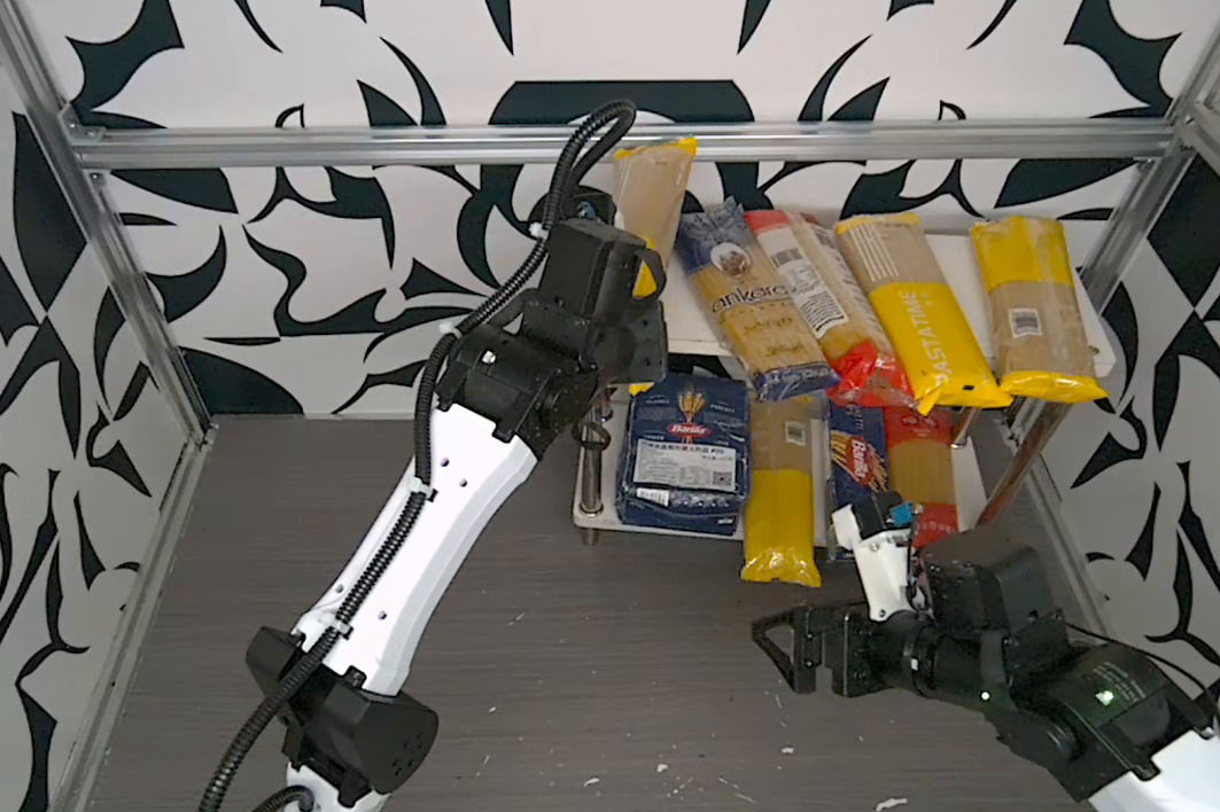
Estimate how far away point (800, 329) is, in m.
0.790
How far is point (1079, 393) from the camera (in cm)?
74.5
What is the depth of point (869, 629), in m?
0.635
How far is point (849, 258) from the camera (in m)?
0.888
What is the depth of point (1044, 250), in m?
0.867
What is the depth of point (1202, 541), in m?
0.927
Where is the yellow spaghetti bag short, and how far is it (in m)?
(1040, 344), 0.771 m
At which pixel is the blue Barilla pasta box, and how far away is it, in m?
(684, 462), 1.017 m
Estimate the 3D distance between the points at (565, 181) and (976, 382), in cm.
41.0
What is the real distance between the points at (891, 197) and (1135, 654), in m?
0.684
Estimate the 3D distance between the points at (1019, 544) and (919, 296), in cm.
36.6
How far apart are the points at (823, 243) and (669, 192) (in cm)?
16.7
